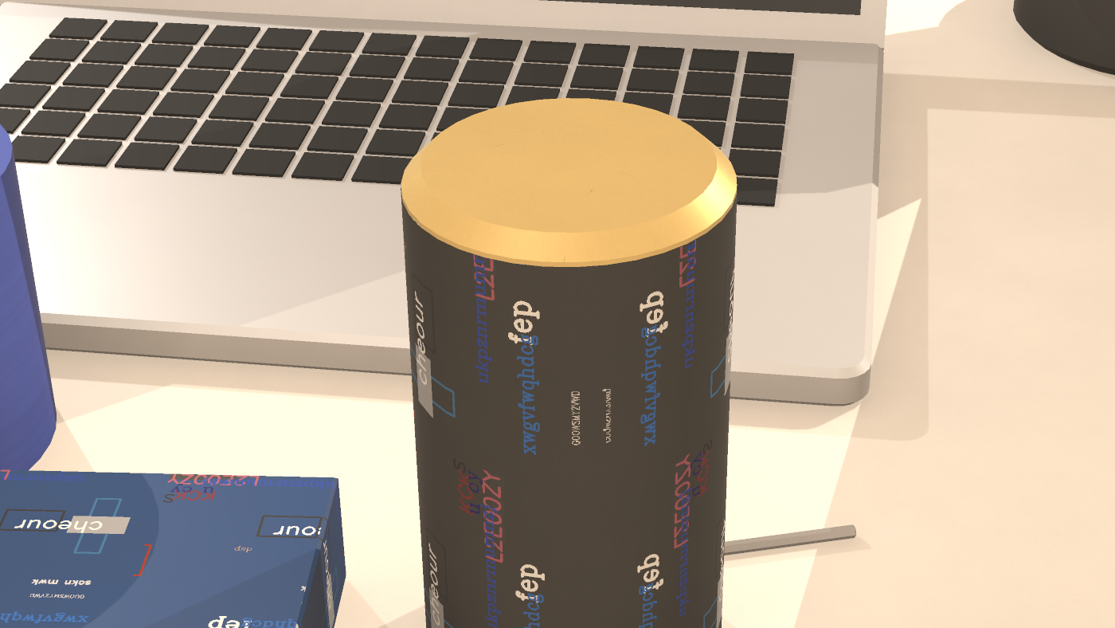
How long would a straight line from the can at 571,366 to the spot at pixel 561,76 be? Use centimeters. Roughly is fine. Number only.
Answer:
32
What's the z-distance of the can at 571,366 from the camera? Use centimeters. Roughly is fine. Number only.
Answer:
39
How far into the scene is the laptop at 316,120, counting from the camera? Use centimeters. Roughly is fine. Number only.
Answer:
68
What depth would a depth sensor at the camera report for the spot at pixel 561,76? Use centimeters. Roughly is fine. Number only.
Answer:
70
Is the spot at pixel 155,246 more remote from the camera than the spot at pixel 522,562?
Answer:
yes
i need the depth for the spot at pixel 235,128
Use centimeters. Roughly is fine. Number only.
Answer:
67
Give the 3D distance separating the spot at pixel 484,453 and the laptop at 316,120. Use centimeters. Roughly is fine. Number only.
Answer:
29
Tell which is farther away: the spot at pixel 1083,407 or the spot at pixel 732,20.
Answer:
spot at pixel 732,20
